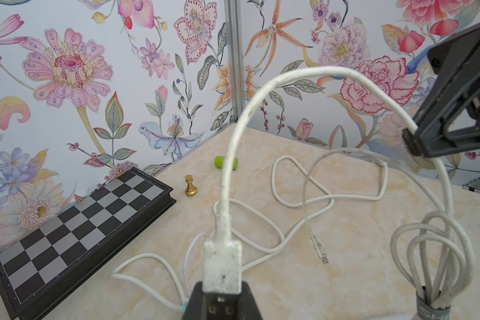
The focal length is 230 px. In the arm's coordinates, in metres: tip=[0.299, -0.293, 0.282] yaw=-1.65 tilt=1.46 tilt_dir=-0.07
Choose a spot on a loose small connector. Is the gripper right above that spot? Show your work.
Loose small connector: pixel (319, 253)
Spot straight below the gripper: (223, 295)
Error right in the picture ~ 0.141 m
Error up in the picture ~ 0.205 m
Picture right, in the arm's axes = (cos(yaw), sin(yaw)) = (cos(-1.65), sin(-1.65)) = (-0.079, -0.997)
Picture up, in the arm's axes = (-sin(yaw), cos(yaw)) = (0.997, -0.079)
Move = error right * picture right + error up * picture up = 0.141 * (-0.079, -0.997) + 0.205 * (0.997, -0.079) = (0.193, -0.157) m
New position = tip + move = (0.299, -0.293) + (0.193, -0.157) = (0.492, -0.450) m
Distance to move = sqrt(0.193**2 + (-0.157)**2) = 0.249 m
Lined up (within 0.02 m)? 0.249 >= 0.02, so no
